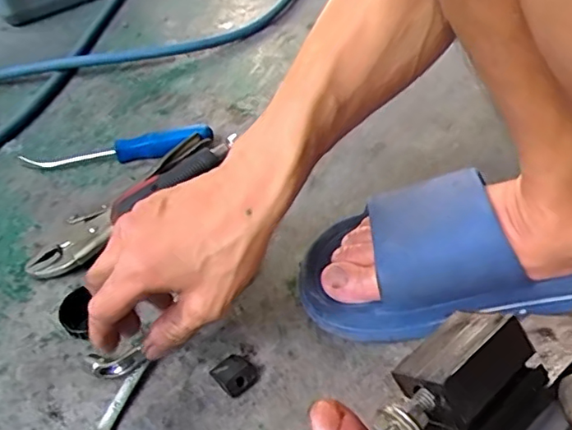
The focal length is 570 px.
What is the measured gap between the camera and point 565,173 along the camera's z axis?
0.343 metres

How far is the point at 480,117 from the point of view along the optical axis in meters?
0.612

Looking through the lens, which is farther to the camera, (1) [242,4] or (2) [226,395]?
(1) [242,4]

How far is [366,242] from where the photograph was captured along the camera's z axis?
44.6cm

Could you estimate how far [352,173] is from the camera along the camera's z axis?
57.2 centimetres

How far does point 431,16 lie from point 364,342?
0.232m

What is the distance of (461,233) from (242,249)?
0.551ft

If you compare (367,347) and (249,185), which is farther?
(367,347)

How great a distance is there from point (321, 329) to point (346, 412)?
0.255m

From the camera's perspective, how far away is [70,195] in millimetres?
564

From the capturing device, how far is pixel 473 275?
0.405 metres

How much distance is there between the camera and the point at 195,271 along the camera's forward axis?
326mm

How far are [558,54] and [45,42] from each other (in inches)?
29.96

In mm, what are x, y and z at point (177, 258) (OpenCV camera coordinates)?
(-61, 25, 321)

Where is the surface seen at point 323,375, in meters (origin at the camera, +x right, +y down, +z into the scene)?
(0.027, 0.116, 0.410)

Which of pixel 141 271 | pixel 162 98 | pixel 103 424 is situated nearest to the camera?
pixel 141 271

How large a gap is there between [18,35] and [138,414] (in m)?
0.621

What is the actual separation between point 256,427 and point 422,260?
0.163 metres

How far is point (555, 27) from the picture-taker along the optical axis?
214 mm

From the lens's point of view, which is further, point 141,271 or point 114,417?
point 114,417

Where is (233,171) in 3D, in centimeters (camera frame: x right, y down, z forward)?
(-3.1, -2.6, 34.2)

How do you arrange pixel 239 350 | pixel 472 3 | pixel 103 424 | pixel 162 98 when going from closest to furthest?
pixel 472 3 → pixel 103 424 → pixel 239 350 → pixel 162 98

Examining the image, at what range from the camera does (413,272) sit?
0.405 metres
